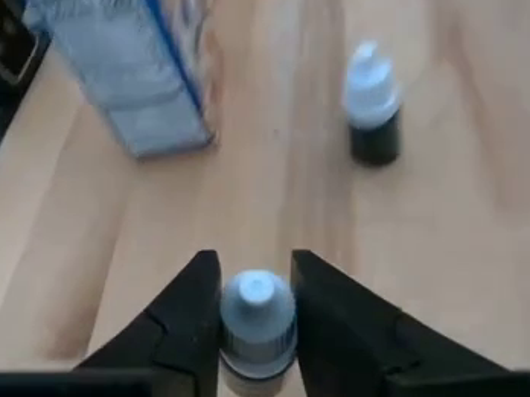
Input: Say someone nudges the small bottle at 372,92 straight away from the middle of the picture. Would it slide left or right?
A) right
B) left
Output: A
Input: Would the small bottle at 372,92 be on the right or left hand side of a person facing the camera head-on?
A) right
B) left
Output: B
